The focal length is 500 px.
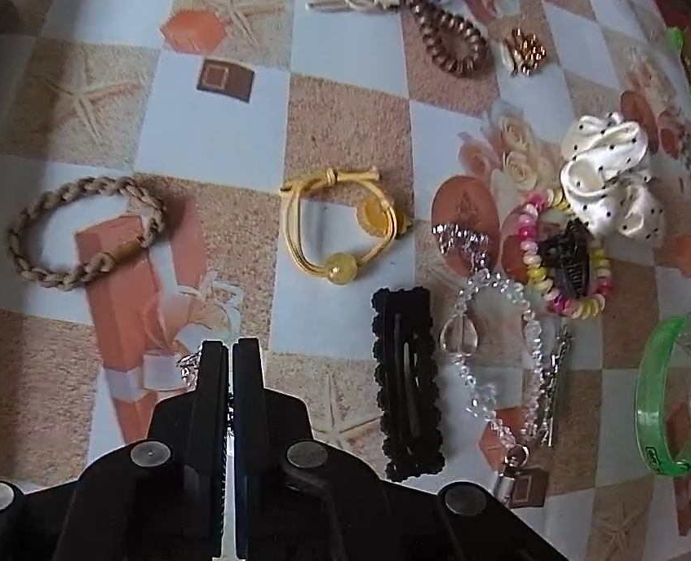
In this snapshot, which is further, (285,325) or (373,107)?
(373,107)

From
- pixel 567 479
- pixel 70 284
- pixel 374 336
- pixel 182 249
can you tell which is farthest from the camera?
pixel 567 479

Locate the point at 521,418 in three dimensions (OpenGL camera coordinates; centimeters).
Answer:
(8.9, -6.8, -23.2)

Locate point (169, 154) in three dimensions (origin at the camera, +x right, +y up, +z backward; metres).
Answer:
(-0.073, 0.053, -0.197)

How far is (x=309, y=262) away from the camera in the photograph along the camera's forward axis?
0.666 ft

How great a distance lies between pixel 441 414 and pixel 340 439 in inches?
1.90

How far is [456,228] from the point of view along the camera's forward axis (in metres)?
0.237

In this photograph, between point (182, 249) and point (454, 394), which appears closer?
point (182, 249)

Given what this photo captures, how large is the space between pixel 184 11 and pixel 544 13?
262 mm

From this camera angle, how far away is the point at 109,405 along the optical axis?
0.169 m

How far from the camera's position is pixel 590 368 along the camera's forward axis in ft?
0.838

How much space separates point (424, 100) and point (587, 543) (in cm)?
26.3

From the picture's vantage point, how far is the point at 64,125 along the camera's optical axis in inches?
7.18

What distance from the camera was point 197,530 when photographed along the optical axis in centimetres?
6.4

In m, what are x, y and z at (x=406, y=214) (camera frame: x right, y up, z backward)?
(0.029, 0.030, -0.231)

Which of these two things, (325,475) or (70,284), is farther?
(70,284)

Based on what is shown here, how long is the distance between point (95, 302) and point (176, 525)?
0.439ft

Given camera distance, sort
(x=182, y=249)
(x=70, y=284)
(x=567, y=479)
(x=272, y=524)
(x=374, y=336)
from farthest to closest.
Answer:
1. (x=567, y=479)
2. (x=374, y=336)
3. (x=182, y=249)
4. (x=70, y=284)
5. (x=272, y=524)

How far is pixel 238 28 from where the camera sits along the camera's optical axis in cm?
22.3

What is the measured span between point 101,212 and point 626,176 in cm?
26.8

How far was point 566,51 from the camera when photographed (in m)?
0.313

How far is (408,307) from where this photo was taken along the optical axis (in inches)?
8.32

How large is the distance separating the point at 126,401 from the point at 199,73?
0.485 ft
